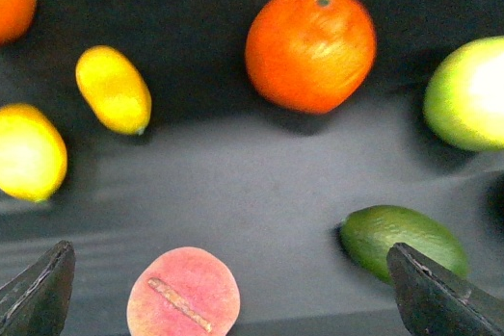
Operator: Relative to my fingertips, how far to the side is the bright yellow oval lemon at (21, 151), in inches? Leave out the unit. Use signs: + is right.
Robot: -5
Operator: Which ways, and how much each, should the gripper shift so its fingertips land on the pink peach at (182, 306), in inches? Leave out the unit. Count right and down and forward as positive.
Robot: [-1, 5, 4]
Operator: Going 10 in along the direction the fingers point: short of the bright yellow oval lemon at (21, 151) still?
Robot: No.
